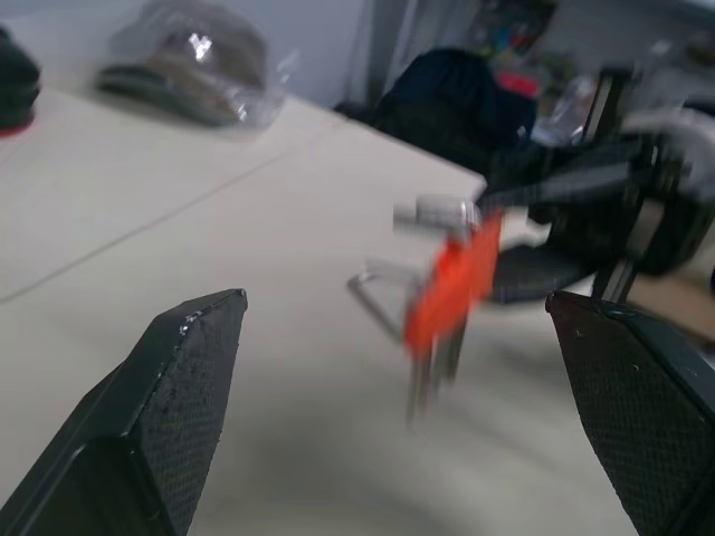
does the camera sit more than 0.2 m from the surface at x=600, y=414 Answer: no
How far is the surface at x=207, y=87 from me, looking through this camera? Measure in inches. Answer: 17.1 in
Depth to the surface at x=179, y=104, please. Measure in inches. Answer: 17.1 in
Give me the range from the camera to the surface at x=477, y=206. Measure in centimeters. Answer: 11.7 cm
